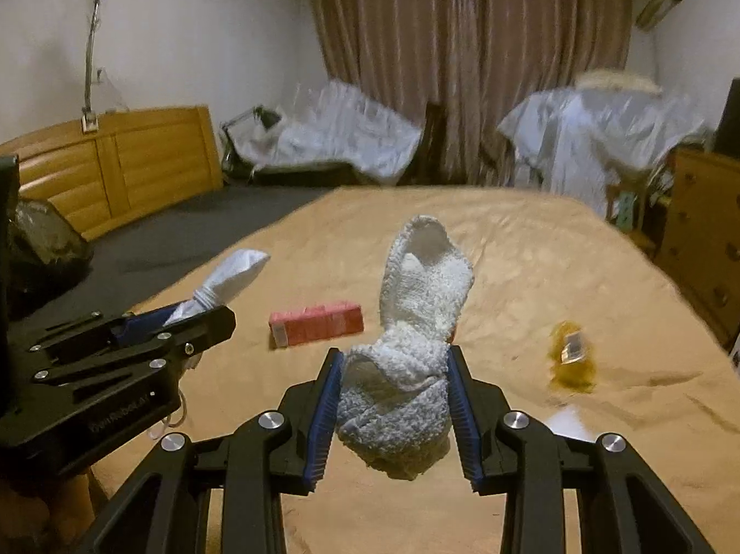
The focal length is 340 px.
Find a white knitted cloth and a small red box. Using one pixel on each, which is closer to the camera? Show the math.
White knitted cloth: at (392, 414), depth ≈ 9.9 cm
Small red box: at (328, 321), depth ≈ 43.1 cm
Compare the depths: 9.9 < 43.1
Answer: white knitted cloth
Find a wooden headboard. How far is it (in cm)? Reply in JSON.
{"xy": [146, 160], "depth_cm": 121.3}
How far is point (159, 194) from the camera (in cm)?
132.3
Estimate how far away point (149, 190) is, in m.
1.26
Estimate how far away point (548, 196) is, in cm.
121.8
